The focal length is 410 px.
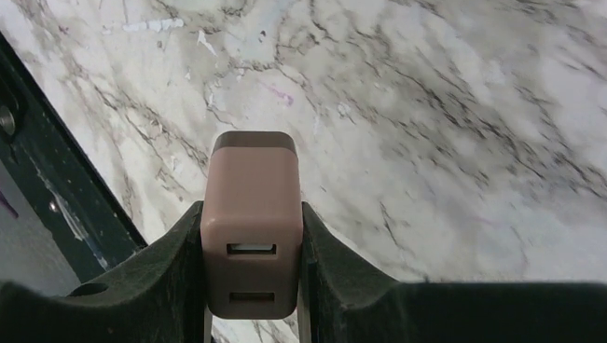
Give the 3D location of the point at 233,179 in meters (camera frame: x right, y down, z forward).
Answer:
(-0.020, 0.002, 0.116)

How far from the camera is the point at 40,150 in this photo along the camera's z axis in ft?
1.249

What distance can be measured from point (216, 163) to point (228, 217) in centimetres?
2.2

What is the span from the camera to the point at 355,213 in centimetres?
22.2

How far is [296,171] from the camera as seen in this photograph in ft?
0.403

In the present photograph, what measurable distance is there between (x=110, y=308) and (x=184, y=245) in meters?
0.045

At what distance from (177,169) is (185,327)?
0.665ft

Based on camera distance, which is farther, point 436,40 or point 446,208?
point 446,208

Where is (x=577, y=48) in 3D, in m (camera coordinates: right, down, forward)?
(0.100, -0.045, 0.153)

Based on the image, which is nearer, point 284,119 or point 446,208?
point 446,208

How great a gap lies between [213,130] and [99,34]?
125mm

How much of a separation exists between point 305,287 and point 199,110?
6.97 inches

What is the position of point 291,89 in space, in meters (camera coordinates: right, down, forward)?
(-0.007, -0.044, 0.219)

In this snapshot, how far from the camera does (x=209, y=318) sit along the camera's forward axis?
13.0 cm

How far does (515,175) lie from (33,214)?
1.540 feet

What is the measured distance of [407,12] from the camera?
0.178 metres

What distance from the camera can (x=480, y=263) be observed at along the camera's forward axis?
19.6cm

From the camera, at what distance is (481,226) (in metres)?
0.190

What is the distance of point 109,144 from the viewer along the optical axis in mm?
320

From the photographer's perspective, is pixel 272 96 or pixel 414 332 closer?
pixel 414 332

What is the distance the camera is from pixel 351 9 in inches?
7.45

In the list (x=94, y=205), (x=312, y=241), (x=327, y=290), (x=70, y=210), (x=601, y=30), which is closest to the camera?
(x=327, y=290)

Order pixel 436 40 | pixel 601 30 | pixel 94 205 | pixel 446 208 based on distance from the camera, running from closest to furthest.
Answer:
pixel 601 30 → pixel 436 40 → pixel 446 208 → pixel 94 205
